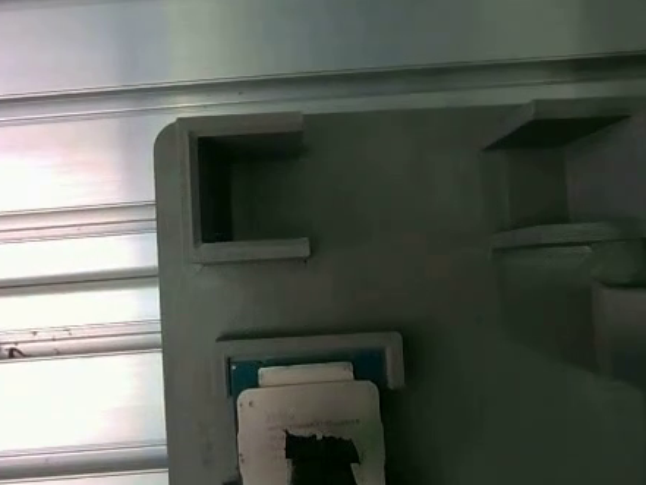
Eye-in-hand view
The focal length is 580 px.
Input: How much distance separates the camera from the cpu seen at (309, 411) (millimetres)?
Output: 172 mm.
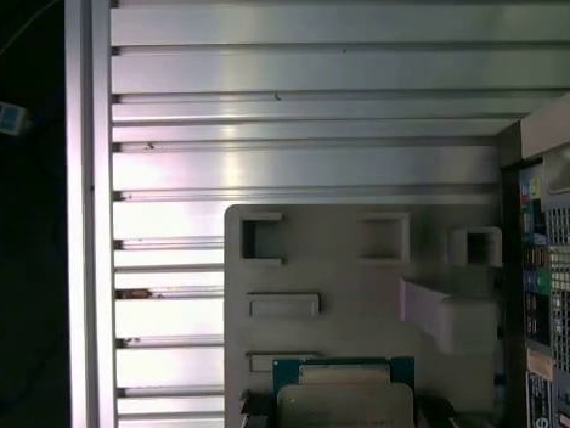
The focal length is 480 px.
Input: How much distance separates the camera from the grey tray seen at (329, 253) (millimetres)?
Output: 383 mm.
